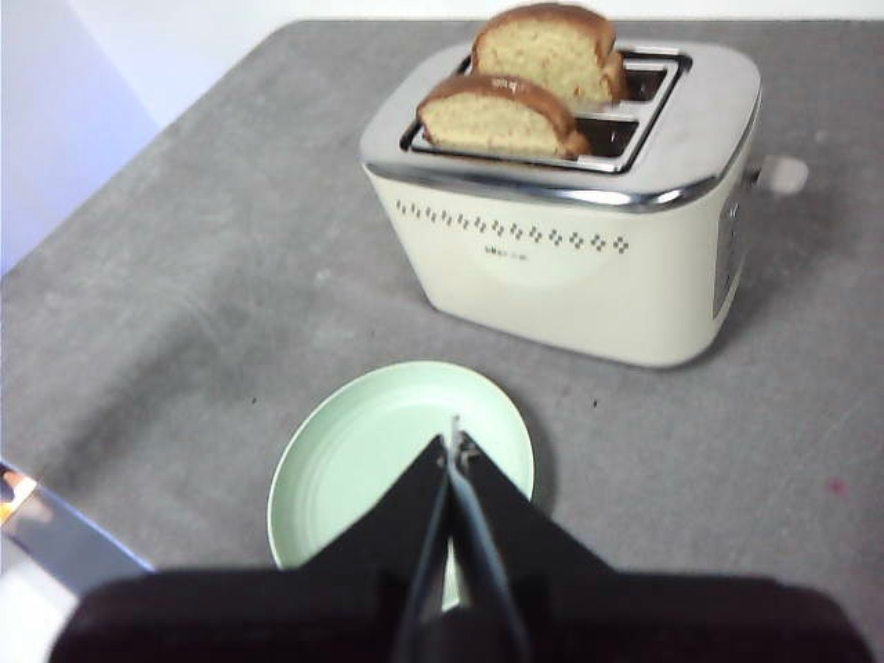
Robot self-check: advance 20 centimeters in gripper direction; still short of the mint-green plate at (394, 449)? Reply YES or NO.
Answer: YES
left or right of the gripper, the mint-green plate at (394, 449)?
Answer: Left for the mint-green plate at (394, 449).
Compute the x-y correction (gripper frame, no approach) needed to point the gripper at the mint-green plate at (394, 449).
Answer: It's 4.5 centimeters left and 19.2 centimeters down in the gripper's frame.
